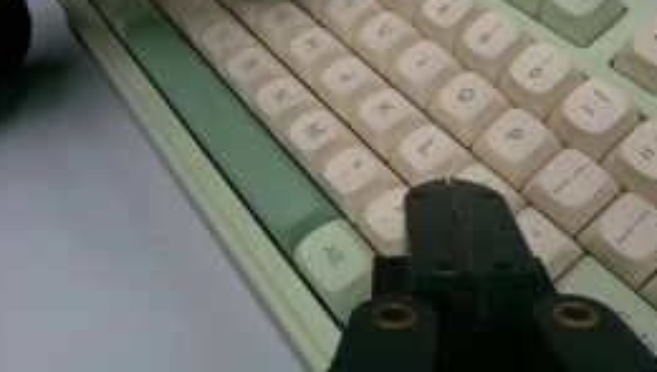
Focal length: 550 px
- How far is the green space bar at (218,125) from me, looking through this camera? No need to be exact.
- 17 centimeters
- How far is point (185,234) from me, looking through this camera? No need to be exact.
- 19 centimeters
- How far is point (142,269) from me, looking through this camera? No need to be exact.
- 19 centimeters
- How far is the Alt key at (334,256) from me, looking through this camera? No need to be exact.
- 14 centimeters
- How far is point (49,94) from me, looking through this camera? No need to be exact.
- 25 centimeters
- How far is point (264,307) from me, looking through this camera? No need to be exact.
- 17 centimeters
